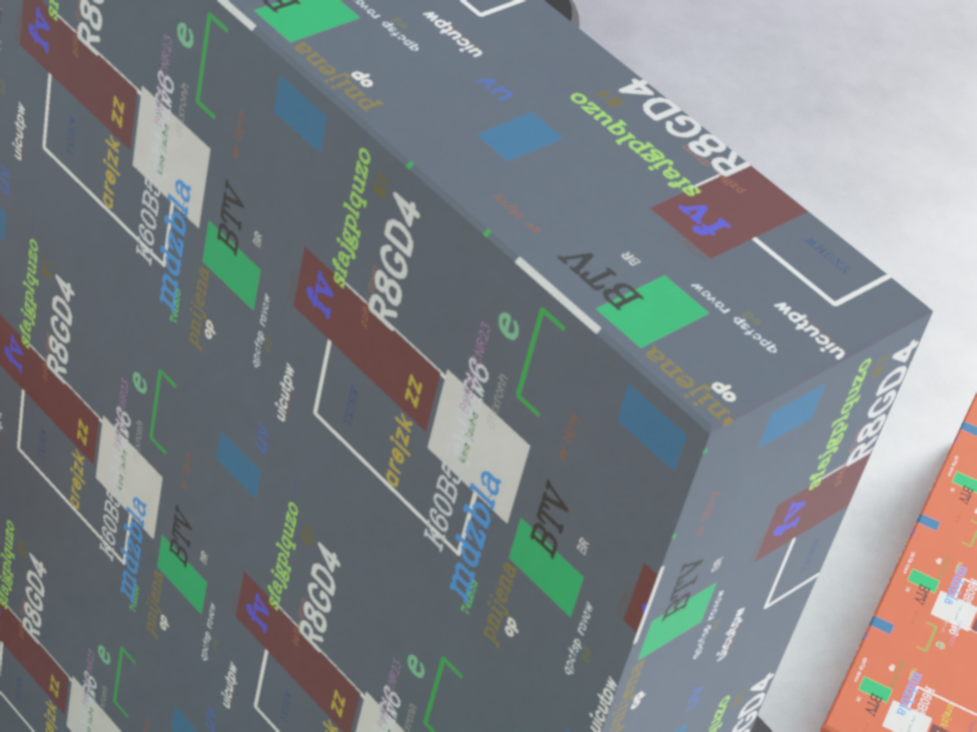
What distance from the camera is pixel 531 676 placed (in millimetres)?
415

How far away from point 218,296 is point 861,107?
616mm

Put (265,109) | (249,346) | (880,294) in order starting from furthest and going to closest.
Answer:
(249,346) → (265,109) → (880,294)

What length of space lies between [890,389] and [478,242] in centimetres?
7.5

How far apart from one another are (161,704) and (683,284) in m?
0.202

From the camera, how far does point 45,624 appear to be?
559 millimetres

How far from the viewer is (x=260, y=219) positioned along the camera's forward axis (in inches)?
16.79

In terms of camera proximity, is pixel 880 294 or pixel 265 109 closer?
pixel 880 294

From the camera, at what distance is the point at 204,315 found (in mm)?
453

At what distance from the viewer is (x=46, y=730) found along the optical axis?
581mm

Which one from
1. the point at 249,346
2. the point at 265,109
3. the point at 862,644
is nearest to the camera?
the point at 265,109

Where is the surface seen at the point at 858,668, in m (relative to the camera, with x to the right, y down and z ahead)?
(0.114, 0.094, 0.731)

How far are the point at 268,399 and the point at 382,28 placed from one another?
77 millimetres

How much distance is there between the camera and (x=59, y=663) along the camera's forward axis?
1.840ft

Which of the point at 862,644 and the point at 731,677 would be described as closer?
the point at 731,677

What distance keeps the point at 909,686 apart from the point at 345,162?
387 mm

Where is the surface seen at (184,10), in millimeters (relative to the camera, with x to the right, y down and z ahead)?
(-54, -63, 421)

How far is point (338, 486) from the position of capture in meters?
0.440

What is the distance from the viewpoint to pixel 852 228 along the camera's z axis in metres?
0.954

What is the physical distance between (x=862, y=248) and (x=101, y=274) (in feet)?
1.709

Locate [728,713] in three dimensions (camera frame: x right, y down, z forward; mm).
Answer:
(45, 66, 447)

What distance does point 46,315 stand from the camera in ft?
1.647
